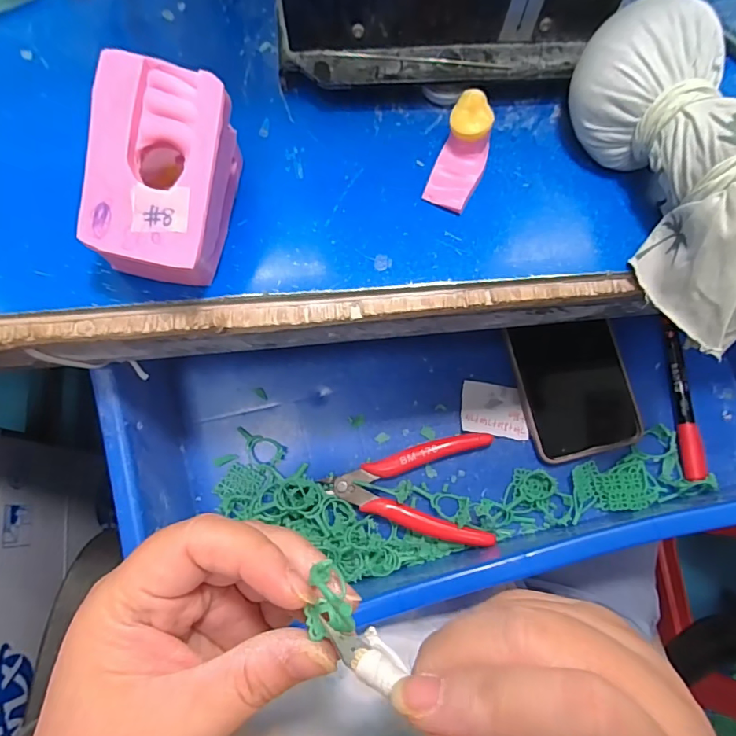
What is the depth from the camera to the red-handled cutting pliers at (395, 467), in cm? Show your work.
Opposite edges: (330, 481), (495, 544)
True size across the view ≈ 12.2 cm
Apparent size = √((495 - 330)² + (544 - 481)²) = 177 px
Focal length ≈ 460 px
Distance from the camera = focal length · true size / apparent size = 460 · 12.2 / 177 = 31.7 cm
